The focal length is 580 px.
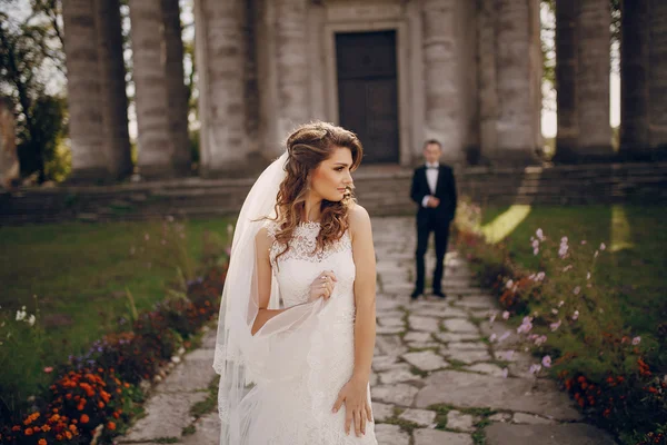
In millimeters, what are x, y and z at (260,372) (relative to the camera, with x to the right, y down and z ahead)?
(-329, 676, 2619)

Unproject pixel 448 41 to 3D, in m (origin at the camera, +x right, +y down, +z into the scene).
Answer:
(3.15, -4.95, 15.86)

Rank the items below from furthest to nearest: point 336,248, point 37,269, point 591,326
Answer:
point 37,269, point 591,326, point 336,248

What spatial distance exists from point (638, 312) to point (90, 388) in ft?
17.3

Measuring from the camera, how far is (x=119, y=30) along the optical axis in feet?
64.2

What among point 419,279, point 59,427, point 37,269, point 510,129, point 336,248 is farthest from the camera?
point 510,129

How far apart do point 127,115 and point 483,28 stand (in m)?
12.2

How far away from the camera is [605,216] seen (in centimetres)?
1228

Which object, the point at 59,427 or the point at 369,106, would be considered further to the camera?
the point at 369,106

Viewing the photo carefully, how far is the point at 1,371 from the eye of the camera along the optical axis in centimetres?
402

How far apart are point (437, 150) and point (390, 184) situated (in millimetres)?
7682

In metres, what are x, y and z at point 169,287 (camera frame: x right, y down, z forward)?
(-2.35, 0.93, 8.30)

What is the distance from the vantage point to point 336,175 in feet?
8.21

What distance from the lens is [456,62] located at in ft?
53.7

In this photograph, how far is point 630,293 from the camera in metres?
6.79

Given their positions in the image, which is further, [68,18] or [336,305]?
[68,18]

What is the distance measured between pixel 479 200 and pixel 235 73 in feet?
26.2

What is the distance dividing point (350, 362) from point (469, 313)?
4612 mm

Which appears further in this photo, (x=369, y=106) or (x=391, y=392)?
(x=369, y=106)

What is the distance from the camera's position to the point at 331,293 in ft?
8.21

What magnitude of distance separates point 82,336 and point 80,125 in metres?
13.6

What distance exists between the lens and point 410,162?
1747 cm

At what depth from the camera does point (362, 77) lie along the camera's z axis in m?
18.6
